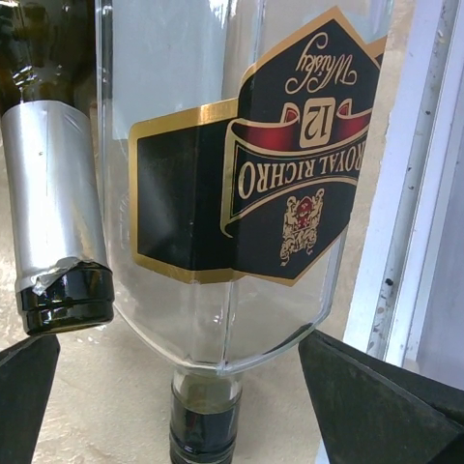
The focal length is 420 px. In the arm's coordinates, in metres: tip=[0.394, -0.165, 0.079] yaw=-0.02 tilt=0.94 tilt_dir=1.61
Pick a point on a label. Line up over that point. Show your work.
Label: pixel (246, 161)
Where the gripper would land: (188, 335)
Offset right in the image: about 0.020 m
Offset up in the image: about 0.040 m
Image right, in the arm's axes = (cos(yaw), sin(yaw)) = (cos(-0.02), sin(-0.02)) = (1.000, -0.020)
Image up, in the arm's axes = (-sin(yaw), cos(yaw)) = (0.020, 1.000)
Move = offset right * image right + offset up * image up = 0.020 * (1.000, -0.020) + 0.040 * (0.020, 1.000) = (0.021, 0.040) m
New position = tip + move = (0.394, -0.165) + (0.021, 0.040) = (0.415, -0.125) m
Length of the move = sqrt(0.021^2 + 0.040^2) = 0.045 m
Already lined up (within 0.02 m)? 0.045 >= 0.02, so no
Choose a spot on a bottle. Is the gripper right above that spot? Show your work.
Bottle: pixel (13, 43)
Where the gripper would land: (188, 335)
Offset right in the image: about -0.042 m
Offset up in the image: about 0.082 m
Image right, in the arm's axes = (cos(yaw), sin(yaw)) = (cos(-0.02), sin(-0.02)) = (1.000, -0.020)
Image up, in the arm's axes = (-sin(yaw), cos(yaw)) = (0.020, 1.000)
Move = offset right * image right + offset up * image up = -0.042 * (1.000, -0.020) + 0.082 * (0.020, 1.000) = (-0.040, 0.083) m
New position = tip + move = (0.394, -0.165) + (-0.040, 0.083) = (0.354, -0.082) m
Length of the move = sqrt((-0.040)^2 + 0.083^2) = 0.092 m
Lined up (within 0.02 m)? 0.092 >= 0.02, so no
